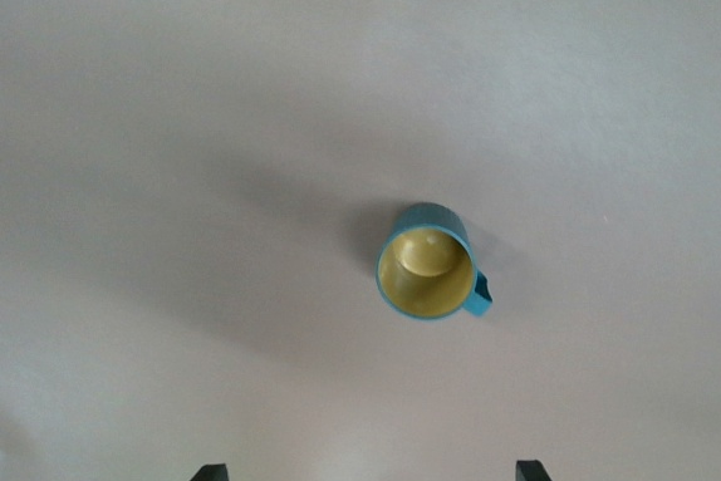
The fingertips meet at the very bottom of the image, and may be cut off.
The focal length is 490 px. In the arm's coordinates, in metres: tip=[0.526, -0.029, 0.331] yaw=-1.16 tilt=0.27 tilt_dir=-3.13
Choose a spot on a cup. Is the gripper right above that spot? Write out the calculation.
Cup: at (428, 275)
Where the gripper would land: (425, 234)
Error right in the picture ≈ 0.003 m
Error up in the picture ≈ -0.040 m
Picture right, in the arm's axes = (cos(yaw), sin(yaw)) = (cos(-1.16), sin(-1.16)) = (0.399, -0.917)
Picture up, in the arm's axes = (-sin(yaw), cos(yaw)) = (0.917, 0.399)
Move = error right × picture right + error up × picture up = 0.003 × (0.399, -0.917) + (-0.040) × (0.917, 0.399) = (-0.035, -0.019) m
Target = tip + move = (0.526, -0.029) + (-0.035, -0.019) = (0.491, -0.048) m
Length of the move = √((-0.035)² + (-0.019)²) = 0.040 m
Lined up (within 0.02 m)? 0.040 ≥ 0.02, so no
